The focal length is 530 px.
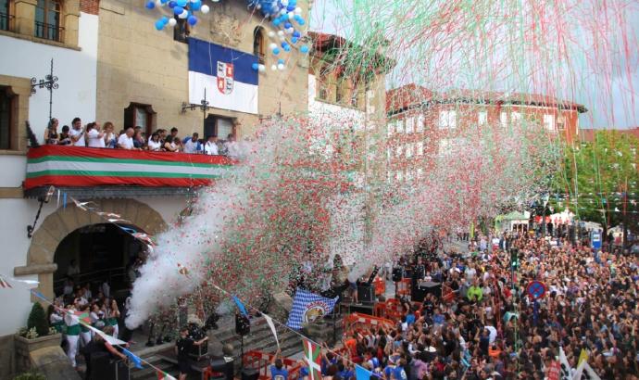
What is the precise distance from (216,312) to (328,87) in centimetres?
1086

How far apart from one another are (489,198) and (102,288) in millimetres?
17630

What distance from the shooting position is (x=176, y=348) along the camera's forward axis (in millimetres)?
12195

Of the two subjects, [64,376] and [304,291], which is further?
[304,291]

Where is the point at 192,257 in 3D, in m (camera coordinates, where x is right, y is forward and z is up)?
(-3.28, 13.54, -1.73)

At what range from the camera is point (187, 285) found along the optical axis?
13.6 meters

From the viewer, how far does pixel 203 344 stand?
463 inches

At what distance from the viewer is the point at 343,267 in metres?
19.8

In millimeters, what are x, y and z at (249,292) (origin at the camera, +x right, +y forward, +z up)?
(-1886, 14188, -2760)

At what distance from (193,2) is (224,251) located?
292 inches

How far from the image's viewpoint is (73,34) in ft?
45.4

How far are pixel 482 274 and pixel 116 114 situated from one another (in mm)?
12983

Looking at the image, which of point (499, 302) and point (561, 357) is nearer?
point (561, 357)

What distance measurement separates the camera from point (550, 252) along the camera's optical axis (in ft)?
72.6

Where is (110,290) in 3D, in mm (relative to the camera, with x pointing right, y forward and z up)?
(-6992, 17609, -3364)

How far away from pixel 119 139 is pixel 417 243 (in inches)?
477

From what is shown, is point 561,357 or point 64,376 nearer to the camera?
point 561,357

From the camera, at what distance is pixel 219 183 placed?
1516 cm

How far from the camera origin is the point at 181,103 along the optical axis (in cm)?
1678

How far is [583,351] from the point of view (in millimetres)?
8812

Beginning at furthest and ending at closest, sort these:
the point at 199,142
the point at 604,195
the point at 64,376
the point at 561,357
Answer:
the point at 604,195 → the point at 199,142 → the point at 64,376 → the point at 561,357

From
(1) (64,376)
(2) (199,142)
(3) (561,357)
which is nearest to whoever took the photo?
(3) (561,357)

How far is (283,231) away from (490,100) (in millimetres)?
6943
